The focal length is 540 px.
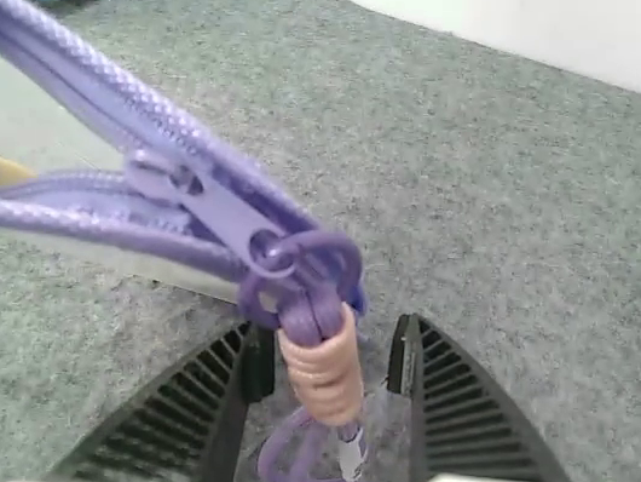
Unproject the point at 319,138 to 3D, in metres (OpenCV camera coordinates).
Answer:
(0.000, -0.069, 0.363)

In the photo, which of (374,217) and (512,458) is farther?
(374,217)

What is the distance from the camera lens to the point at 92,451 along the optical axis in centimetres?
8.3

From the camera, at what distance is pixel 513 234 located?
31.7 centimetres

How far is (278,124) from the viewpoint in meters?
0.37

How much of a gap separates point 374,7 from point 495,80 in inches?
5.42

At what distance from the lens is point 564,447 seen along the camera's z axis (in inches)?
9.58

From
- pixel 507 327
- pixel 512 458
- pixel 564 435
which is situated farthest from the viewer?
pixel 507 327

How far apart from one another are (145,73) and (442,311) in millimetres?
278

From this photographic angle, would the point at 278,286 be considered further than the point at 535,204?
No

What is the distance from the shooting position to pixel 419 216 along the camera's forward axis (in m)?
0.32

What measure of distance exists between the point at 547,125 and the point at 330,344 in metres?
0.32

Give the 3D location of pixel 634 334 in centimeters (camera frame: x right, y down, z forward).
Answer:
(15.9, 4.7, 27.9)

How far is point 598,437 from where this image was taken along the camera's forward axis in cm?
24.6

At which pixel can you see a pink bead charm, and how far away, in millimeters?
(325,376), 116 millimeters

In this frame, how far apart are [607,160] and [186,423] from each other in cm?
34.9

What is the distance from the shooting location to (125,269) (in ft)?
0.96

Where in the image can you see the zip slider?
[180, 182]

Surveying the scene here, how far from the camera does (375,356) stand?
26.7cm
